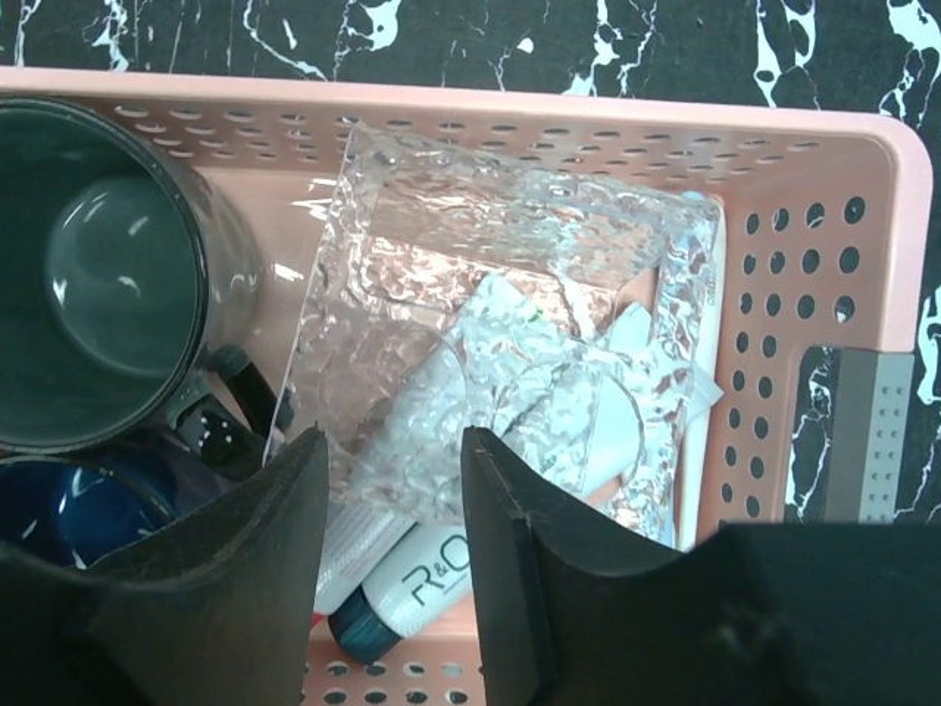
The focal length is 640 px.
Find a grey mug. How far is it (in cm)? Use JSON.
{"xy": [28, 265], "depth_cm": 22.0}
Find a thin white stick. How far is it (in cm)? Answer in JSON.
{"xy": [693, 453], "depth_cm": 25.4}
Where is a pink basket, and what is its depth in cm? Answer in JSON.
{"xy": [866, 221], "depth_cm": 18.3}
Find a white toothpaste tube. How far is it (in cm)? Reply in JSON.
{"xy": [418, 581], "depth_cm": 23.6}
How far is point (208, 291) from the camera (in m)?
0.160
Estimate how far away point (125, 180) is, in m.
0.228
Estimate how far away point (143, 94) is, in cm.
16.3
